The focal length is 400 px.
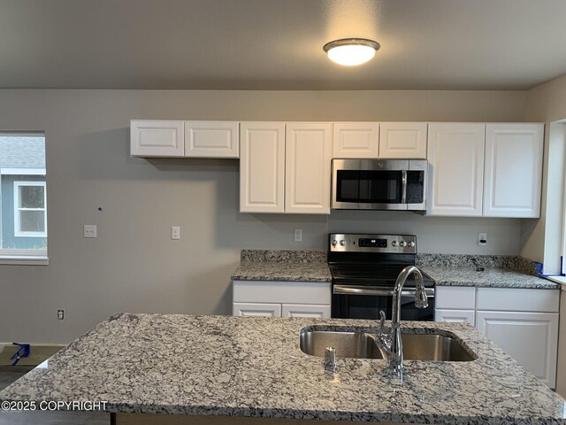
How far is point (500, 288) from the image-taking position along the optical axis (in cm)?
295

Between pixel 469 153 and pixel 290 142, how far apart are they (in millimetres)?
1413

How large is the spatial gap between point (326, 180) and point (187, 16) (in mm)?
1646

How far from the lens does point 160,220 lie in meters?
3.65

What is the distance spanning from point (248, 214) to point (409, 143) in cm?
149

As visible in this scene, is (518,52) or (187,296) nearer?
(518,52)

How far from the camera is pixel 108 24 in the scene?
2117mm

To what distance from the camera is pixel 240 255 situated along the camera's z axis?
365 centimetres

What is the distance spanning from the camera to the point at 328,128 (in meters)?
3.21

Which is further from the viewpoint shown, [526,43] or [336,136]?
[336,136]

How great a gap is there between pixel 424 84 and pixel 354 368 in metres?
2.60

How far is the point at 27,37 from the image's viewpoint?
2.34 meters

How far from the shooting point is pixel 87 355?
1.49m

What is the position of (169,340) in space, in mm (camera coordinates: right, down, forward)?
(-464, 521, 1647)

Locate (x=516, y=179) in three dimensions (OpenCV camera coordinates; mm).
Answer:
(1837, -261, 3184)

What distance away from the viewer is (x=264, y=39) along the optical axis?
2.30 meters

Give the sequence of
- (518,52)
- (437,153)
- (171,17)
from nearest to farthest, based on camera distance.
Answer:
(171,17)
(518,52)
(437,153)

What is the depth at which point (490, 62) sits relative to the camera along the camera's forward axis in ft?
8.75

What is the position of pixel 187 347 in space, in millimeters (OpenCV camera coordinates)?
(-371, 526, 1576)

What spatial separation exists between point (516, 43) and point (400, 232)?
1.72 m

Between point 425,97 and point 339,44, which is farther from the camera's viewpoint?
point 425,97

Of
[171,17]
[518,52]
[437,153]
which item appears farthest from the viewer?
[437,153]

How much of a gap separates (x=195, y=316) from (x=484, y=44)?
220 cm
